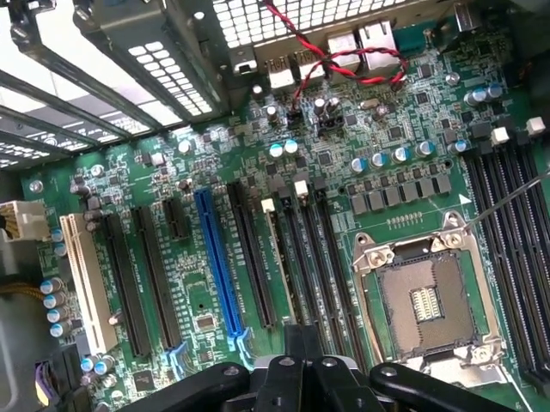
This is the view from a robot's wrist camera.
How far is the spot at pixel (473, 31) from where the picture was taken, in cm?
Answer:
~18.7cm
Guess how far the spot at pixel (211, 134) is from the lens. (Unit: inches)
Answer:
~8.4in
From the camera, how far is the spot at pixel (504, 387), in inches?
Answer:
~8.0in
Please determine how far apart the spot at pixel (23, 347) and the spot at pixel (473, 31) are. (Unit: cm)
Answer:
~31.6cm
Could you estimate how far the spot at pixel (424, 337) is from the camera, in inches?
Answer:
~8.0in
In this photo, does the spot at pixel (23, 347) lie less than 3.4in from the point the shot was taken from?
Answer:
No
